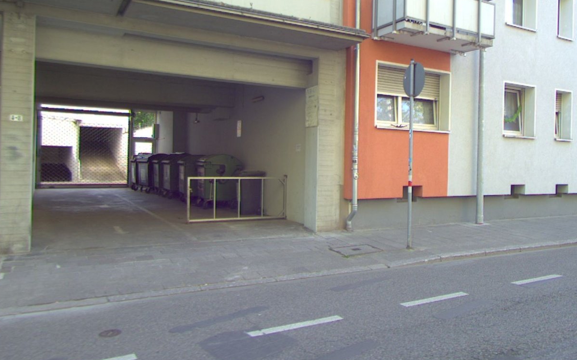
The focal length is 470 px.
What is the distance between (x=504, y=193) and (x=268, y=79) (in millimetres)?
7135

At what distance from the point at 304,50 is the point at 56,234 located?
5.44 metres

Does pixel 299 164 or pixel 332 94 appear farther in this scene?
pixel 299 164

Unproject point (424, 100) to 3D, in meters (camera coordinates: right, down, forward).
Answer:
(3.32, -1.86, 11.28)

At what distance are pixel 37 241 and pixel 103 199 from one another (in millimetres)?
6715

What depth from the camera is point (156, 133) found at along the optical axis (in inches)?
826

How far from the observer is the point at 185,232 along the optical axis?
8.60m

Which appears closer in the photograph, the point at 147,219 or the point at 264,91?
the point at 147,219

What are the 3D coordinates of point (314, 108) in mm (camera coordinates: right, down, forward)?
(518, -1363, 9322)

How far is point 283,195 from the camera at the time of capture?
1100 centimetres

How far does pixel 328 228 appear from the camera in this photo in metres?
9.52

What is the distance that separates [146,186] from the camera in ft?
58.7

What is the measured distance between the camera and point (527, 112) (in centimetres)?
1218

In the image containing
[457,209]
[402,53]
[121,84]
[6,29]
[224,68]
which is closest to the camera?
[6,29]

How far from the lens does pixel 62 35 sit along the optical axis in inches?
305

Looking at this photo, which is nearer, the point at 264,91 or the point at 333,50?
the point at 333,50

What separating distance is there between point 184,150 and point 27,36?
28.6 ft

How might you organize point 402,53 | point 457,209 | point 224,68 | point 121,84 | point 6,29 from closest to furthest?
point 6,29 → point 224,68 → point 402,53 → point 457,209 → point 121,84

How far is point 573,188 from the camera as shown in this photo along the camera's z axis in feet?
43.0

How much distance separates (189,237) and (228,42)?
3.41 m

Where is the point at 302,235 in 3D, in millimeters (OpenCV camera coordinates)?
(278, 1006, 9010)

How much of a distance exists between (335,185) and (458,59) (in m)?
4.37

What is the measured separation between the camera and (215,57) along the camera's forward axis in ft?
29.2
